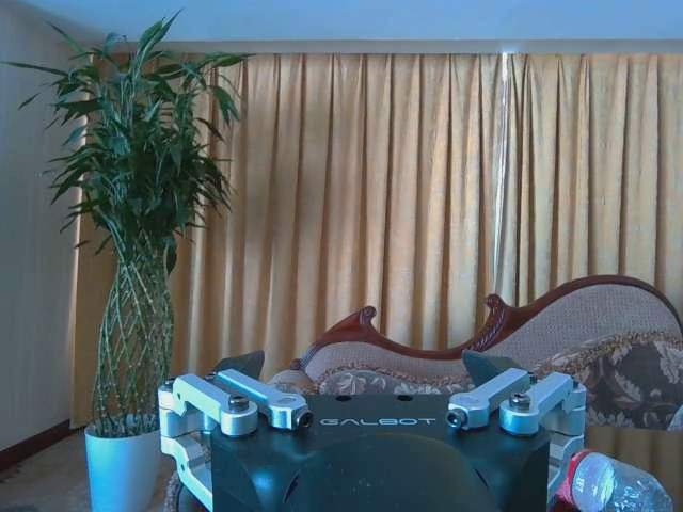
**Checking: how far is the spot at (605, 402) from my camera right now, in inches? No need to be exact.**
about 60 in

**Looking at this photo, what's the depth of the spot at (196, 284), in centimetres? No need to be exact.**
about 252 cm

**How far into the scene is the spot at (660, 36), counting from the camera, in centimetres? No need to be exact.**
about 211 cm

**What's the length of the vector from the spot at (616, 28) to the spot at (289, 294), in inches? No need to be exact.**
about 86 in

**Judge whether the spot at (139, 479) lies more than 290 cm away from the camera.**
no

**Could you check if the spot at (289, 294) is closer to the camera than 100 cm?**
no

